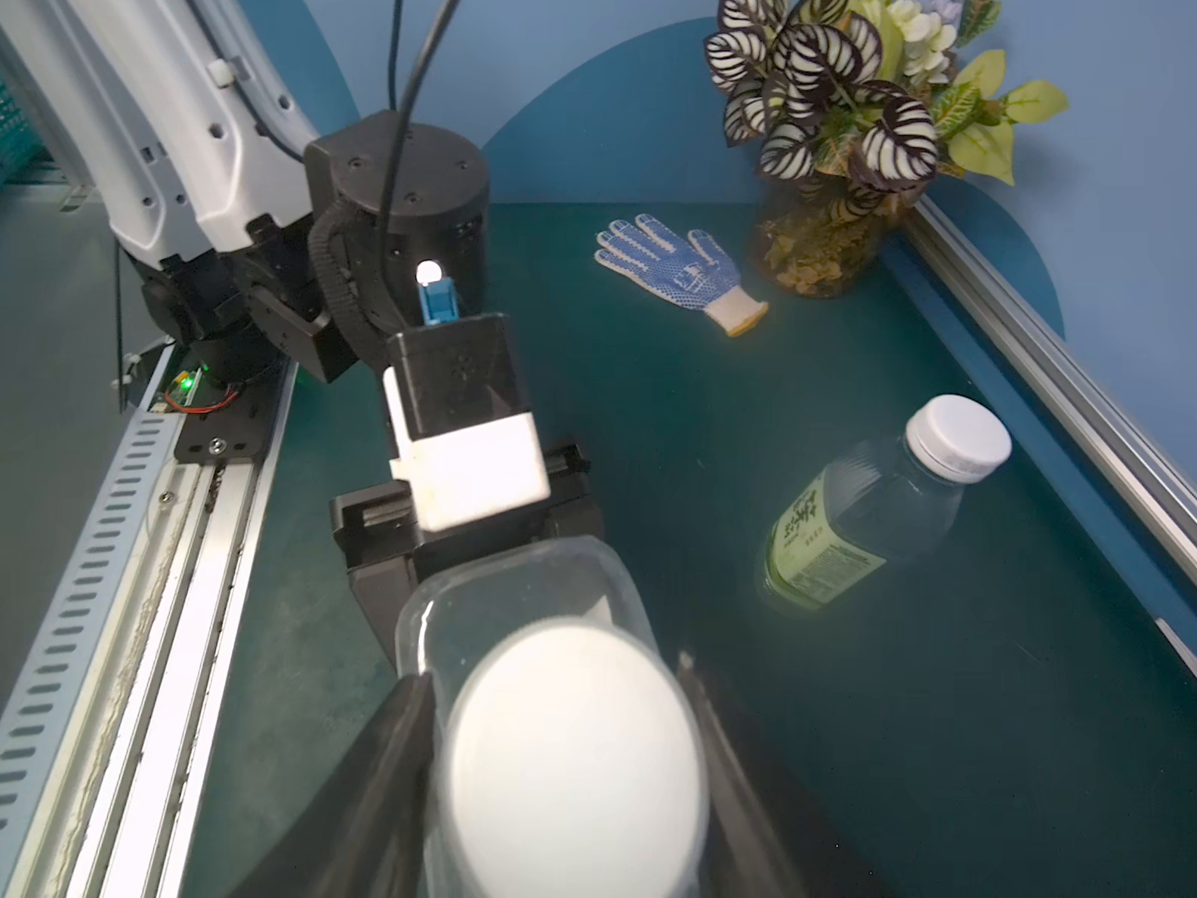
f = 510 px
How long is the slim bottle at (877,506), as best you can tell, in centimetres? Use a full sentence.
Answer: The longest side of the slim bottle at (877,506) is approximately 17.4 cm.
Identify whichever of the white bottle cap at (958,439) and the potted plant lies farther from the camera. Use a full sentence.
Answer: Of the white bottle cap at (958,439) and the potted plant, the one with the larger depth is the potted plant.
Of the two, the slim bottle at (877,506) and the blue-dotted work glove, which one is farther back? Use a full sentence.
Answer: In terms of distance to the camera, between the slim bottle at (877,506) and the blue-dotted work glove the larger belongs to the blue-dotted work glove.
